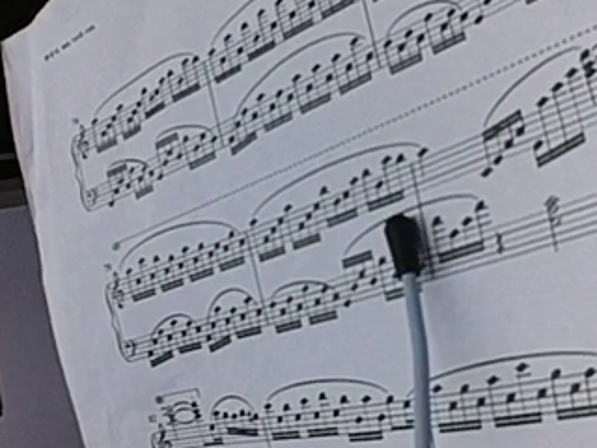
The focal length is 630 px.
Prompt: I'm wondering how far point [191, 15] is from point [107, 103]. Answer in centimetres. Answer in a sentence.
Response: The straight-line distance between point [107, 103] and point [191, 15] is 4.1 centimetres.

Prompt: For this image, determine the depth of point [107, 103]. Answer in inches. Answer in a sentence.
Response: The distance between the lens and point [107, 103] is 7.2 inches.

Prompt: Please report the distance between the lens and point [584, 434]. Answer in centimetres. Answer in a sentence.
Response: Point [584, 434] is at a depth of 9.3 centimetres.

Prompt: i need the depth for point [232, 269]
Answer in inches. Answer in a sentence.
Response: The distance between the lens and point [232, 269] is 5.9 inches.

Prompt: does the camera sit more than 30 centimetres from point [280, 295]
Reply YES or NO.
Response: NO

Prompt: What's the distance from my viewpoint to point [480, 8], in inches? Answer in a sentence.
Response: In camera coordinates, point [480, 8] has a depth of 4.3 inches.

